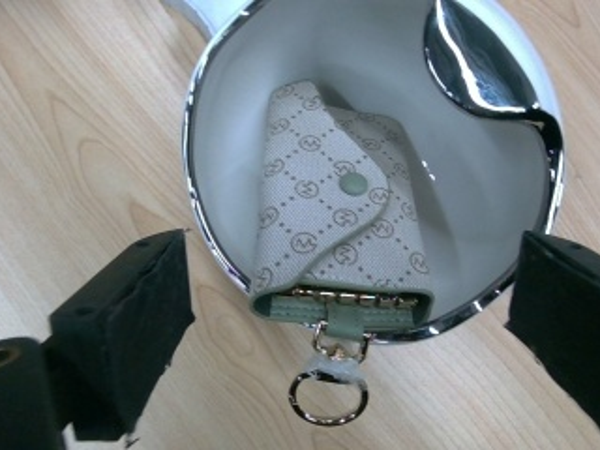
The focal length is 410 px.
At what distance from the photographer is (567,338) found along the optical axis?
0.252ft

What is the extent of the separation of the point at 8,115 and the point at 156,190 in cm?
8.5

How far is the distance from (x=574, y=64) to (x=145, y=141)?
0.260m

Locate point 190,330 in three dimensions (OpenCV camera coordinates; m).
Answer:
(-0.057, 0.055, 0.214)

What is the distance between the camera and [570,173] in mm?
238

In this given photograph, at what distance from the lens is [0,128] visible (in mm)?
216

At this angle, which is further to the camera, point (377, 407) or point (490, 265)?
point (377, 407)

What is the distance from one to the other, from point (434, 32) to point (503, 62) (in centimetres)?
2.1

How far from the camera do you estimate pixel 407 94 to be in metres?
0.175

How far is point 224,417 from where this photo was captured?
212 millimetres

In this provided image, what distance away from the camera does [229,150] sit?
0.167 metres

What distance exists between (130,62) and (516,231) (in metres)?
0.207

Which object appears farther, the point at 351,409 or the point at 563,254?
the point at 351,409

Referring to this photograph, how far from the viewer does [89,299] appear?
69 mm

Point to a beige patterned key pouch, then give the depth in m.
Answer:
(340, 216), 0.142 m

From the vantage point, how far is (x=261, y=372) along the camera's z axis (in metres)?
0.215

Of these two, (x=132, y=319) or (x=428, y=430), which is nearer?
(x=132, y=319)

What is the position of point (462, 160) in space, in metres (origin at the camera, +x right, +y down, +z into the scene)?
(0.066, -0.026, 0.163)
